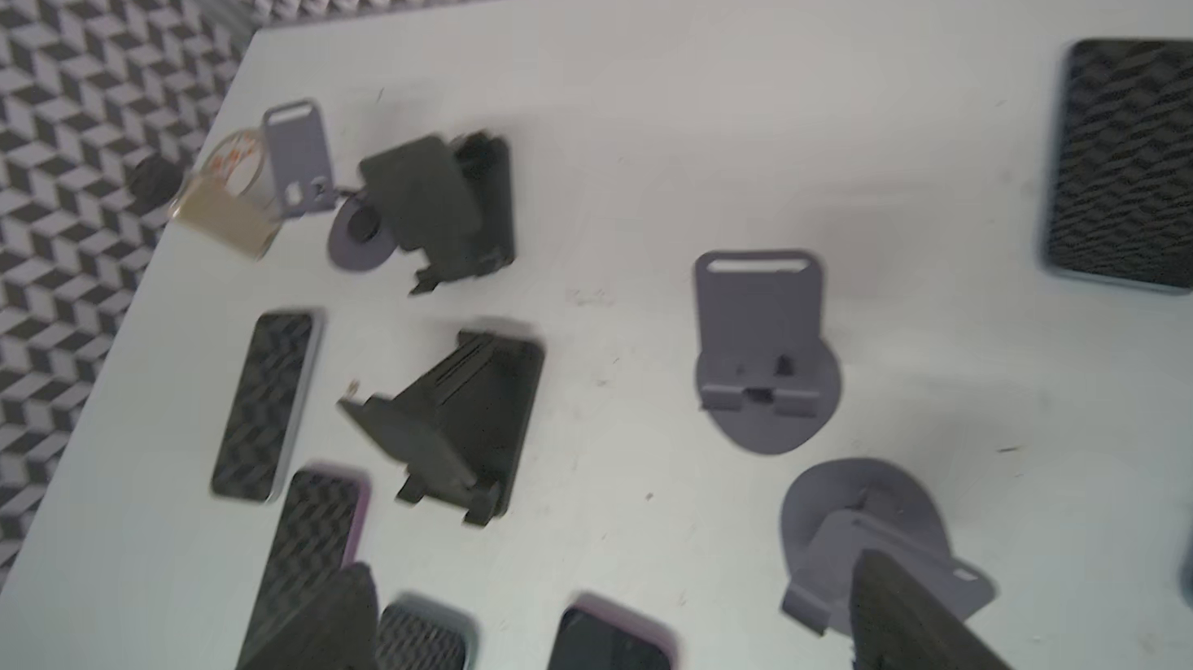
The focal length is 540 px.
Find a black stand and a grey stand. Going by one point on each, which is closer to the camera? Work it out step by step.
Black stand: pixel (438, 189), depth ≈ 36.9 cm
Grey stand: pixel (769, 376), depth ≈ 27.3 cm
Compare the depths: 27.3 < 36.9
Closer: grey stand
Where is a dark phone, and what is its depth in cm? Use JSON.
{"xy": [1138, 118], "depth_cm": 31.3}
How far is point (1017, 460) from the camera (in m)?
0.283
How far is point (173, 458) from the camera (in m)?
0.471
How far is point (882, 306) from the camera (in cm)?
33.0
